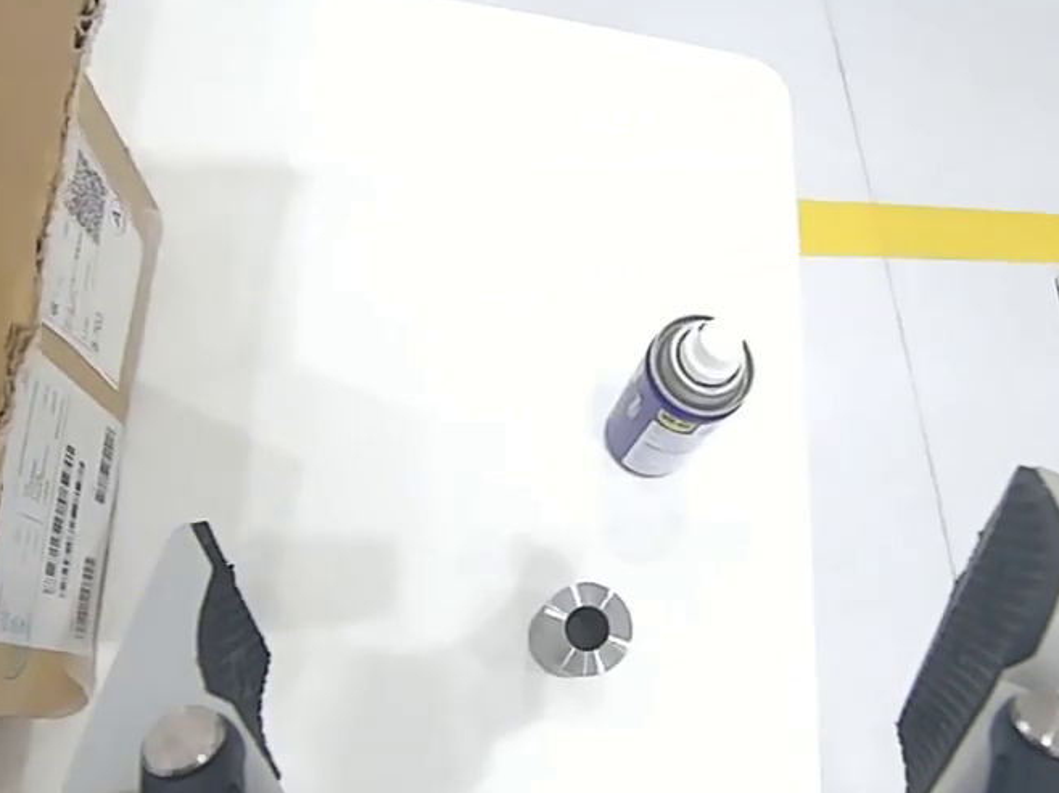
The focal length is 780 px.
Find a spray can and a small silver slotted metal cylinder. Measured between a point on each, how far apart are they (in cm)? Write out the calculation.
Spray can: at (679, 398), depth ≈ 30.6 cm
Small silver slotted metal cylinder: at (580, 634), depth ≈ 31.7 cm
Offset in the image plane ≈ 10.3 cm
Depth offset = 31.7 - 30.6 = 1.1 cm
Distance = sqrt(offset in the image plane^2 + depth offset^2) = sqrt(10.3^2 + 1.1^2) = 10.4 cm
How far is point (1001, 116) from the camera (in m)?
1.363
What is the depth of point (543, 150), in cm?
42.3
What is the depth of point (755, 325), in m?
0.422
